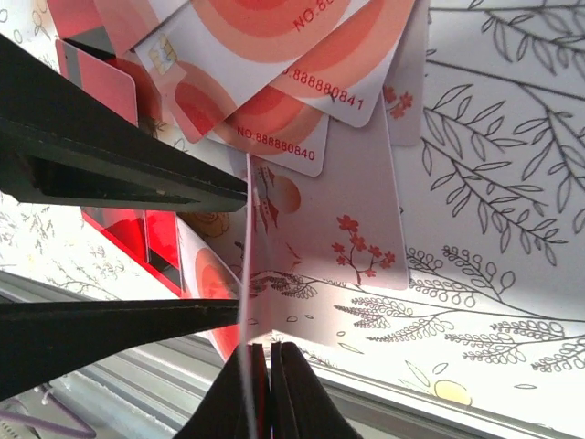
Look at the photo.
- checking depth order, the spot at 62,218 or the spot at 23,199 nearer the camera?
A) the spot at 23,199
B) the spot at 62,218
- A) the spot at 23,199
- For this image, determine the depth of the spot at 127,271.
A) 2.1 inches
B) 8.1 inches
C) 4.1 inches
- B) 8.1 inches
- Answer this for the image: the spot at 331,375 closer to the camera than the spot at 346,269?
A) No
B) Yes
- A) No
